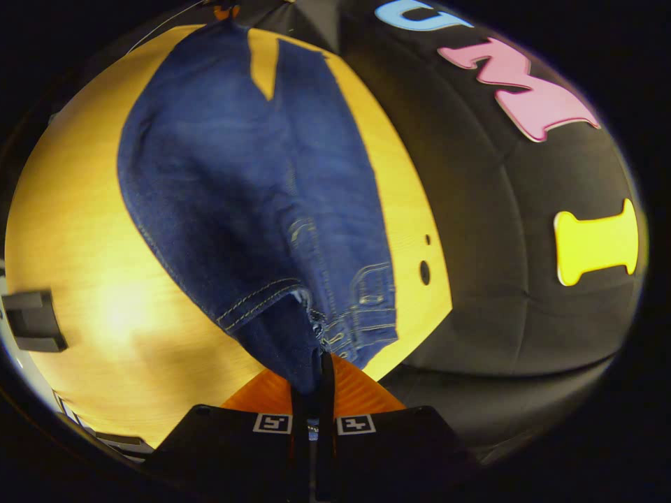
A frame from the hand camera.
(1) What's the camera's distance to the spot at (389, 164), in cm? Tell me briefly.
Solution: 45.5 centimetres or so.
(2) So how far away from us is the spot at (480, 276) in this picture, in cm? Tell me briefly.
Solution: The spot at (480, 276) sits about 47.2 centimetres away.
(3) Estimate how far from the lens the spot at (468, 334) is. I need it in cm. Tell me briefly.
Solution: Estimated at 50.8 centimetres.
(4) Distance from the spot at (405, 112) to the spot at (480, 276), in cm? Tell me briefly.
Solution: Best guess: 53.3 centimetres.
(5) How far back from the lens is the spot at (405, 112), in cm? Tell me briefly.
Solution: It's about 50.1 centimetres away.
